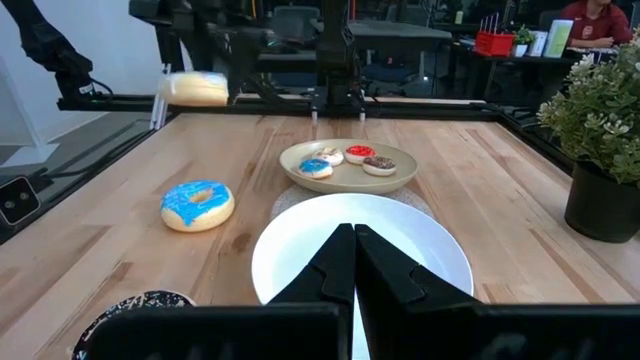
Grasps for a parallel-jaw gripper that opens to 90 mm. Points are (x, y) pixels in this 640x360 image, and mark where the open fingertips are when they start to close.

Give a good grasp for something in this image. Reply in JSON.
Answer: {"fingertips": [[158, 220], [237, 204]]}

